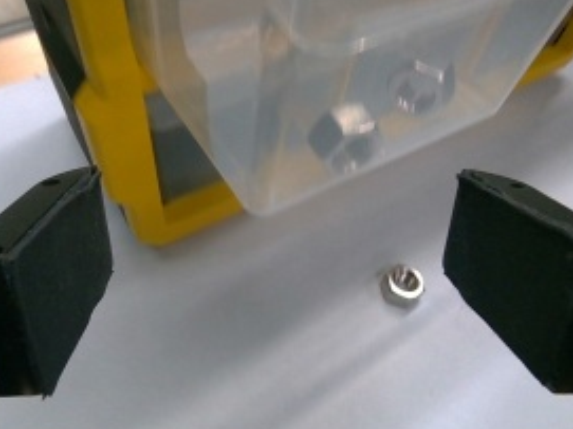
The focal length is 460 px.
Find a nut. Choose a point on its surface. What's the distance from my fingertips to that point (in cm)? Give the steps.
Where the fingertips would meet: at (271, 216), depth ≈ 10.8 cm
Nut: at (402, 284), depth ≈ 26.2 cm
Ahead = object depth - fingertip depth = 26.2 - 10.8 = 15.4 cm
Right of the fingertips ≈ 8.2 cm
Down from the fingertips ≈ 3.2 cm
Distance = √(ahead² + right² + down²) = √(15.4² + 8.2² + 3.2²) = 17.7 cm
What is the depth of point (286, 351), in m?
0.241
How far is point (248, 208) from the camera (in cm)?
14.6
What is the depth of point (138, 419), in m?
0.218
